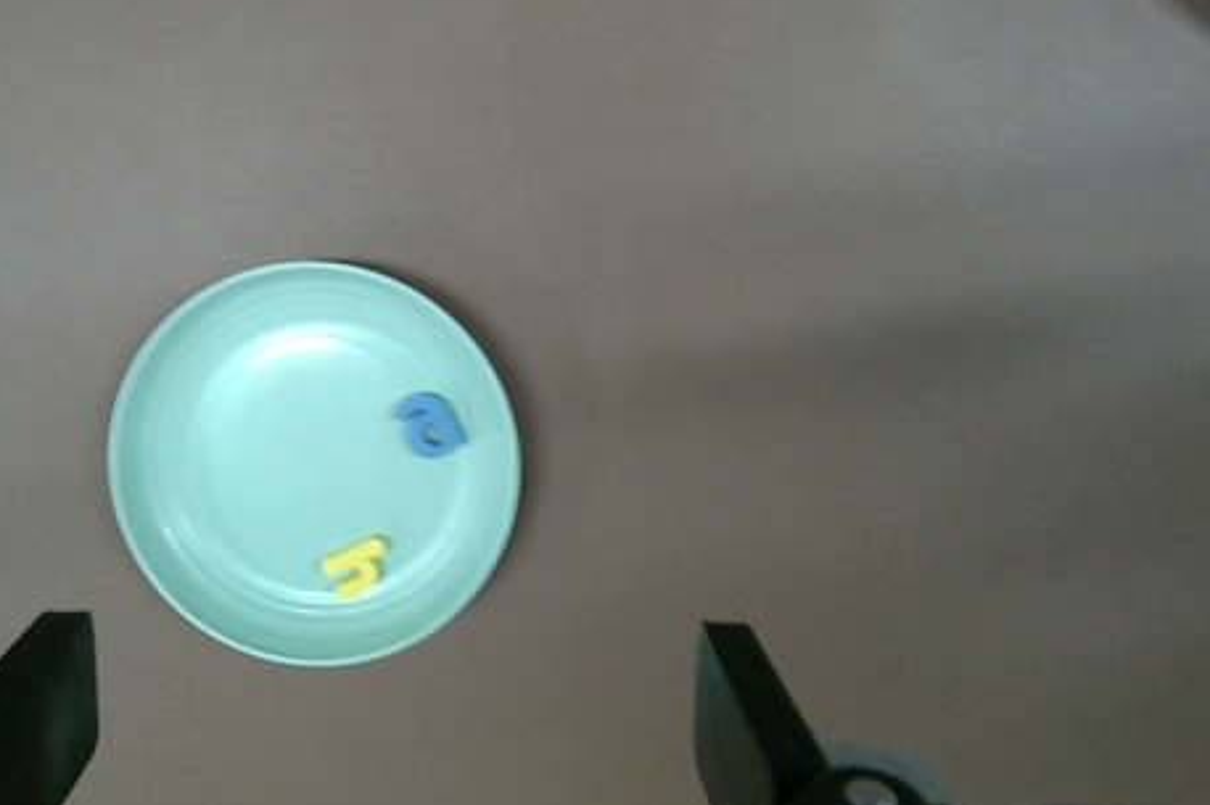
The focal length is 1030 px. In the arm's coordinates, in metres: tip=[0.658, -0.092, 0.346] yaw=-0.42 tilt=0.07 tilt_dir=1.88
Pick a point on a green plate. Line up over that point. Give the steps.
Green plate: at (310, 434)
Going straight down, the gripper lands at: (475, 387)
Offset right in the image ≈ -0.084 m
Offset up in the image ≈ -0.025 m
Image right, in the arm's axes = (cos(yaw), sin(yaw)) = (cos(-0.42), sin(-0.42)) = (0.913, -0.408)
Image up, in the arm's axes = (-sin(yaw), cos(yaw)) = (0.408, 0.913)
Move = offset right × image right + offset up × image up = -0.084 × (0.913, -0.408) + (-0.025) × (0.408, 0.913) = (-0.087, 0.011) m
New position = tip + move = (0.658, -0.092) + (-0.087, 0.011) = (0.571, -0.081) m
Length of the move = √((-0.087)² + 0.011²) = 0.088 m
Lined up to begin with (within 0.02 m)? 0.088 ≥ 0.02, so no
